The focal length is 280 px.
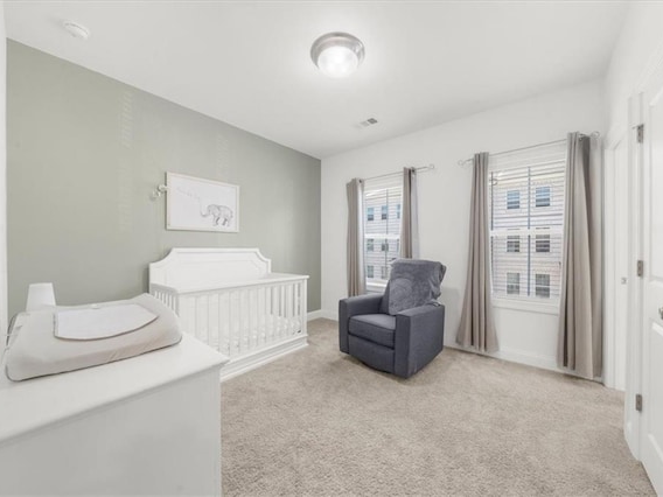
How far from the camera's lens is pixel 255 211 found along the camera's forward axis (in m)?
3.61

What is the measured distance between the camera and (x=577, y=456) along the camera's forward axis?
1.46 m

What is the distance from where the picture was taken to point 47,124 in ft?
7.18

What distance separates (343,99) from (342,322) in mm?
2150

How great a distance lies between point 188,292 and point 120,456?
66.0 inches

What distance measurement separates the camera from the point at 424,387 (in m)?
2.20

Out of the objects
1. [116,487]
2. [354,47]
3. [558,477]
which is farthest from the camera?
[354,47]

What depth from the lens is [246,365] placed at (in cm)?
257

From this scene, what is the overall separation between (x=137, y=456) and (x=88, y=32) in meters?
2.58

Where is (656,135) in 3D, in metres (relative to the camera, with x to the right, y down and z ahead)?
(1.48, -0.51, 1.23)

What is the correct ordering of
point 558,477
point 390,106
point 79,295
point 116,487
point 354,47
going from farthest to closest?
point 390,106, point 79,295, point 354,47, point 558,477, point 116,487

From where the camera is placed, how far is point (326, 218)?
4.40 meters

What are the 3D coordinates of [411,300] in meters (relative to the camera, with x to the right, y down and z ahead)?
(0.80, 0.52, 2.78)

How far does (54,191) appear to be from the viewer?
2.22 metres

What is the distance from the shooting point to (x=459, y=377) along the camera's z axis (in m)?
2.36

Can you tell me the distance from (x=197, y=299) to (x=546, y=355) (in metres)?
3.09

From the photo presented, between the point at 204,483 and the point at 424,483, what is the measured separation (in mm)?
1070

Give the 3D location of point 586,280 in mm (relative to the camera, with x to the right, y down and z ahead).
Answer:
(2054, 258, 2200)

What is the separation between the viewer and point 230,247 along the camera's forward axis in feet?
10.9

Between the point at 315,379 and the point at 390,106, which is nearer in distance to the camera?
the point at 315,379

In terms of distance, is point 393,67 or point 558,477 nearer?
point 558,477

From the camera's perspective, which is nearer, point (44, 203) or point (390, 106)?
point (44, 203)

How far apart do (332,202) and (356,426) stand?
3.14 m
